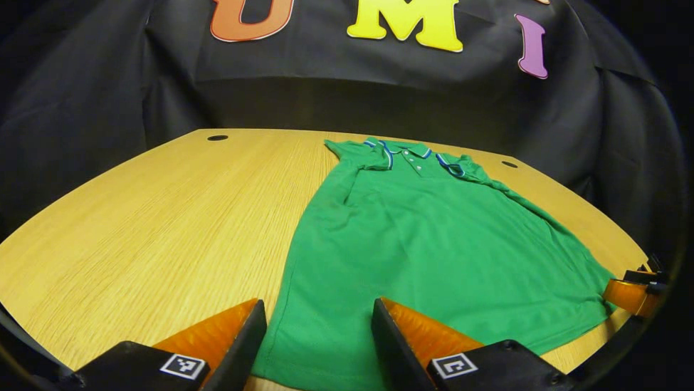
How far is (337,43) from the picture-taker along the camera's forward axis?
0.508m

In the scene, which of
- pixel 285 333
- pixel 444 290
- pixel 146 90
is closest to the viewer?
pixel 285 333

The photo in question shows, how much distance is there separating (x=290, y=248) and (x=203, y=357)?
0.443 ft

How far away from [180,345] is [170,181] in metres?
0.311

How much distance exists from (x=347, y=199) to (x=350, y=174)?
0.069m

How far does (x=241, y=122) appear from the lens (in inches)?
23.83

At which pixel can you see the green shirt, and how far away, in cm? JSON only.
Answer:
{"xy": [425, 256], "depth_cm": 20.0}

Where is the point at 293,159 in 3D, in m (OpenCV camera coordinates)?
(-0.093, -0.072, 0.389)

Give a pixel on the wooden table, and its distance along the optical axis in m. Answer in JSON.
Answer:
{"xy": [154, 228], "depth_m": 0.176}

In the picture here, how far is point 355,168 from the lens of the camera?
36.4cm

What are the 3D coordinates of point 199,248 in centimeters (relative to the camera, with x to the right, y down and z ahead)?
(-13.3, 5.4, 17.0)

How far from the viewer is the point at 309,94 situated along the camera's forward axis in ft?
1.908

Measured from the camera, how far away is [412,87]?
577mm

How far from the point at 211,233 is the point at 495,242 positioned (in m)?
0.315

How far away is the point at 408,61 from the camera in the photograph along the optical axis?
1.767 ft

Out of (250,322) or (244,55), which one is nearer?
(250,322)

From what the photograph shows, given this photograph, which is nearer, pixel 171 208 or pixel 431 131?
pixel 171 208

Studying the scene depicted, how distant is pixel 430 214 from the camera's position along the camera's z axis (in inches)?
10.66

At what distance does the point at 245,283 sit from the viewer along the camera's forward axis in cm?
14.8
